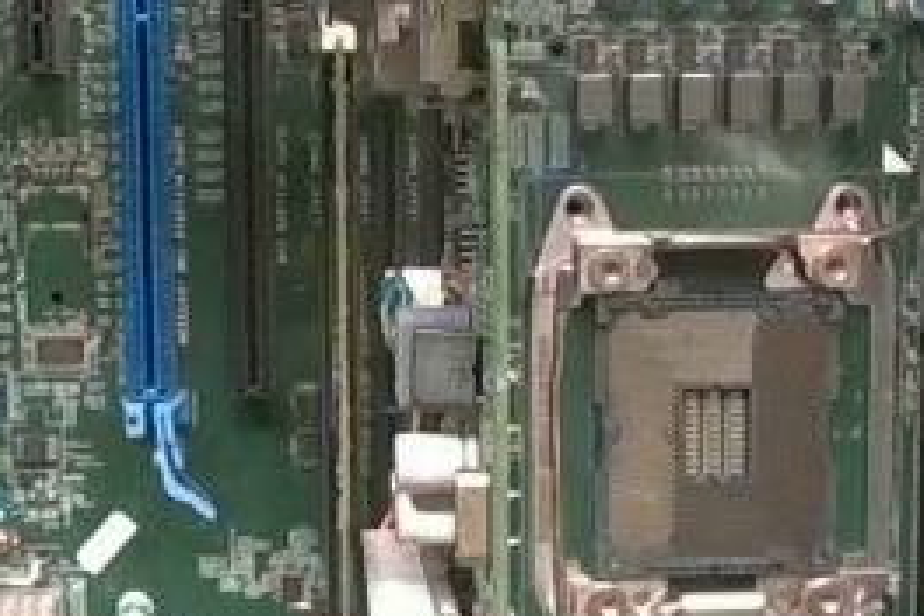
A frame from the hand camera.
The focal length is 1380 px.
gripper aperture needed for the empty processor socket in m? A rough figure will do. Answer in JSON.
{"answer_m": 0.05}
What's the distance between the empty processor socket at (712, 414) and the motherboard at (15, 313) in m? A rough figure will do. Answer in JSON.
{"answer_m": 0.14}
